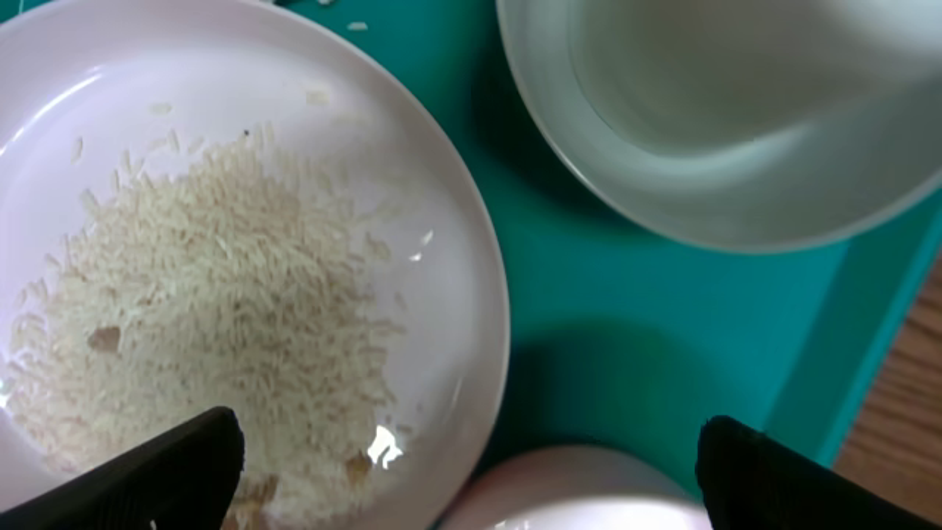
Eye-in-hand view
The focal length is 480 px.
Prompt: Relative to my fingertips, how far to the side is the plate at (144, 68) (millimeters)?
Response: 99 millimeters left, more or less.

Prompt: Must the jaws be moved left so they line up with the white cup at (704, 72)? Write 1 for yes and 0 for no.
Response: 0

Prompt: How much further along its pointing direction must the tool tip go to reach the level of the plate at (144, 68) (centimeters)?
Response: I'd say 8.6 centimeters.

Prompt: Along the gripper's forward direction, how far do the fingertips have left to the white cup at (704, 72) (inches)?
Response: 3.4 inches along the approach axis.

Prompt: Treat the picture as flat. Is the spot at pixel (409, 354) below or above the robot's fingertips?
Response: The spot at pixel (409, 354) appears above the robot's fingertips in the picture.

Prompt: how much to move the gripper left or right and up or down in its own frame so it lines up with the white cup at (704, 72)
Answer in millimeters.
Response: The gripper should go 72 millimeters right and 61 millimeters up.

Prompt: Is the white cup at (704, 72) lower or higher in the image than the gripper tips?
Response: In the image, the white cup at (704, 72) appears higher than the gripper tips.

